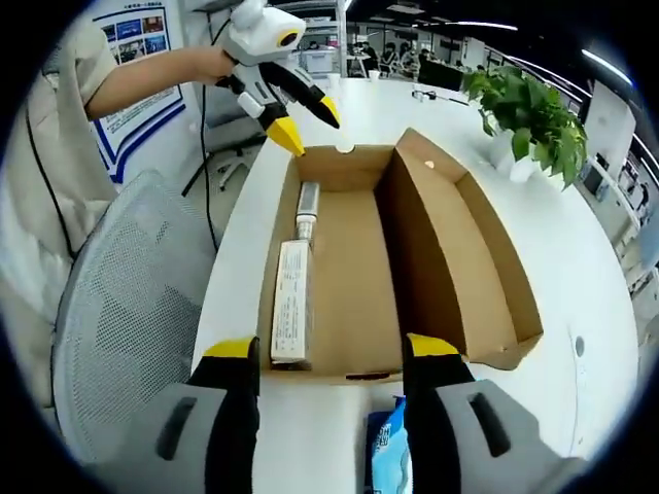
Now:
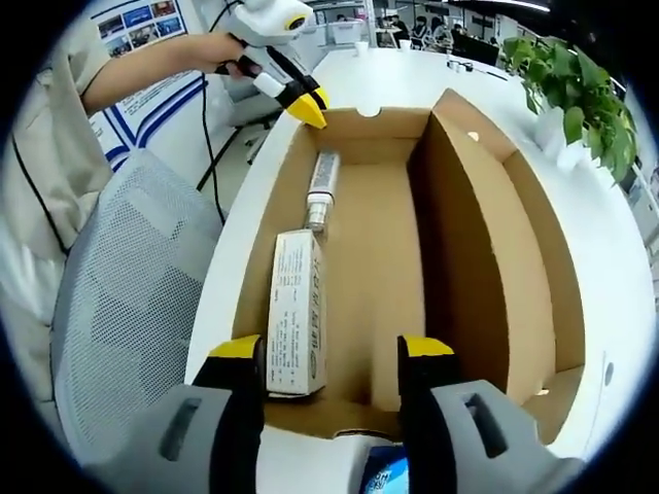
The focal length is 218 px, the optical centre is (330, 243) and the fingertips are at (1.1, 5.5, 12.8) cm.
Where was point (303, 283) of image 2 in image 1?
[301, 279]
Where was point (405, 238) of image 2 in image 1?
[375, 248]
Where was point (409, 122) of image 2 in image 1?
[376, 157]
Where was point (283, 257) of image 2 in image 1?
[286, 258]
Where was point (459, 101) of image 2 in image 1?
[418, 138]
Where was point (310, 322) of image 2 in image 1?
[306, 307]
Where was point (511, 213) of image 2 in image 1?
[459, 223]
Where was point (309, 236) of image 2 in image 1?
[306, 245]
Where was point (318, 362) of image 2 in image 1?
[314, 338]
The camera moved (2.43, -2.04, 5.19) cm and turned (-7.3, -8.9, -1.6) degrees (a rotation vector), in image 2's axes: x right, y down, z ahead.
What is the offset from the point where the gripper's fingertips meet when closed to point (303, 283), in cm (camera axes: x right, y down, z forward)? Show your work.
Same point in image 1: (301, 279)
Lens distortion: small
With the camera's turn undone = (301, 279) rotated by (7.3, 8.9, 1.6) degrees = (335, 250)
Disparity in y = 250 - 283 = -33 px
Pixels from centre = 250 - 243 = 7 px
Depth = (focal length * move down - pixels from centre * move ahead) / disparity = (218 * (-2.04) - 7 * 5.19) / (-33) = (-444.72 - 36.33) / (-33) = -481.05 / (-33) = 14.6 cm
Right of the camera ≈ -1.9 cm
Down from the camera ≈ 2.8 cm
Offset = (right, down, depth) - fingertips = (-1.9, 2.8, 14.6) - (1.1, 5.5, 12.8) = (-3.0, -2.7, 1.8) cm
If I closed now, would that point be between the fingertips? no
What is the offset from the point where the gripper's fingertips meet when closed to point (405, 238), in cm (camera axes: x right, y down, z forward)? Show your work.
Same point in image 1: (375, 248)
Lens distortion: too large to triangulate
Depth by eye ≈ 21.9 cm
Right of the camera ≈ 7.8 cm
Down from the camera ≈ -0.5 cm
Offset = (right, down, depth) - fingertips = (7.8, -0.5, 21.9) - (1.1, 5.5, 12.8) = (6.7, -6.0, 9.1) cm
If I closed now, would that point be between the fingertips? no
